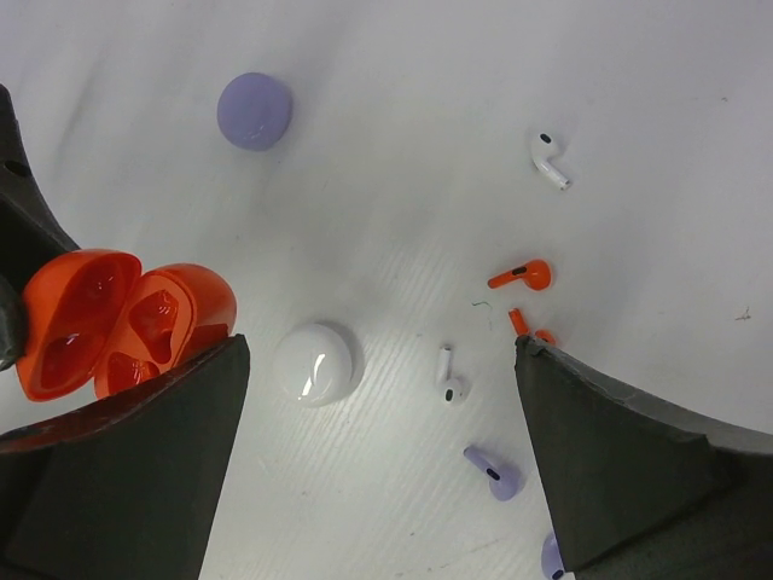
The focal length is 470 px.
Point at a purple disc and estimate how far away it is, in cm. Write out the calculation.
Pixel: (256, 103)
Endpoints: (236, 145), (270, 77)
Apparent size = √((270 - 236)² + (145 - 77)²) = 76 px
Actual size ≈ 4.8 cm
Distance from the camera = focal length × actual size / apparent size = 470 × 4.8 / 76 = 29.7 cm
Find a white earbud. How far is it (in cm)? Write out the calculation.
Pixel: (546, 150)
Endpoints: (539, 135), (557, 186)
Apparent size = √((557 - 539)² + (186 - 135)²) = 54 px
Actual size ≈ 2.9 cm
Distance from the camera = focal length × actual size / apparent size = 470 × 2.9 / 54 = 25.2 cm
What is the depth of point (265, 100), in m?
0.30
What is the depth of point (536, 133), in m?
0.26
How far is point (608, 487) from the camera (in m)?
0.09
